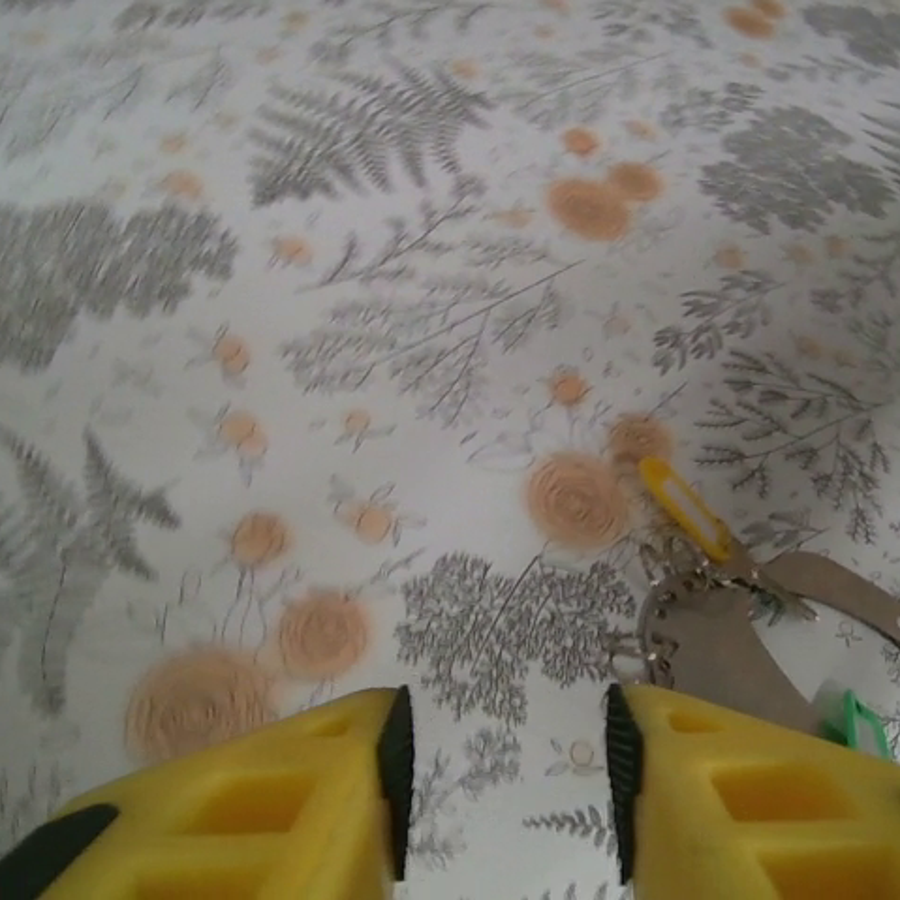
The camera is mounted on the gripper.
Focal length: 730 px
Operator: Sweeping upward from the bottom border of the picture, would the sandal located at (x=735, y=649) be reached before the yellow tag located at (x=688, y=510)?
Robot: yes
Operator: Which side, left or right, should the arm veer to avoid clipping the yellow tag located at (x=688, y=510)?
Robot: left
